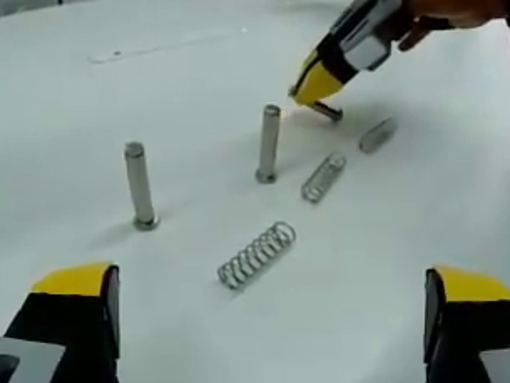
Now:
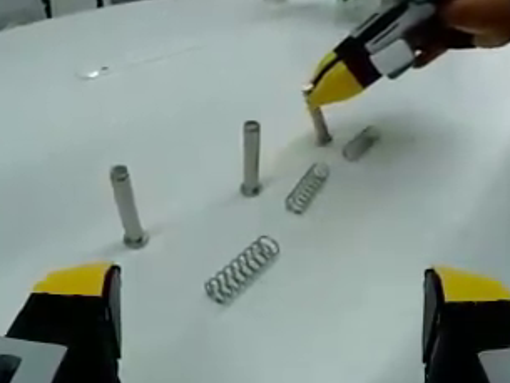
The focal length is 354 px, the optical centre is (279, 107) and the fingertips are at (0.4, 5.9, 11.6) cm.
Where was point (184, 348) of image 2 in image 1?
[194, 335]
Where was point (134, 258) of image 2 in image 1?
[143, 241]
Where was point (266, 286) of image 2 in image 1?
[279, 274]
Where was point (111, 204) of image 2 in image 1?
[123, 183]
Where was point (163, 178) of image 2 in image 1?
[177, 159]
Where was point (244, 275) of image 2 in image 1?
[259, 261]
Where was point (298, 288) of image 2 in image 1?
[313, 277]
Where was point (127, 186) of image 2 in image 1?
[142, 164]
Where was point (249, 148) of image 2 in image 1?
[268, 132]
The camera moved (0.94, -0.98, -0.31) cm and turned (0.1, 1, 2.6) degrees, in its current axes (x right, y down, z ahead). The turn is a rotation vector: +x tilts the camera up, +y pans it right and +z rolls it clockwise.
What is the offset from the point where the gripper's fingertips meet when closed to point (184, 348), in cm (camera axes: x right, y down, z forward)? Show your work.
Same point in image 1: (194, 335)
Lens distortion: too large to triangulate
Depth ≈ 14.6 cm
Right of the camera ≈ -4.9 cm
Down from the camera ≈ 12.4 cm
Offset = (right, down, depth) − fingertips = (-4.9, 12.4, 14.6) − (0.4, 5.9, 11.6) = (-5.3, 6.5, 3.0) cm
Would the fingertips close on that exact spot? no
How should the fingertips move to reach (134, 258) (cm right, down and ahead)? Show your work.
Same point in image 1: (143, 241)
Lens distortion: too large to triangulate
Depth ≈ 19.8 cm
Right of the camera ≈ -9.3 cm
Down from the camera ≈ 9.7 cm
Offset = (right, down, depth) − fingertips = (-9.3, 9.7, 19.8) − (0.4, 5.9, 11.6) = (-9.7, 3.8, 8.2) cm
Would the fingertips close on that exact spot? no
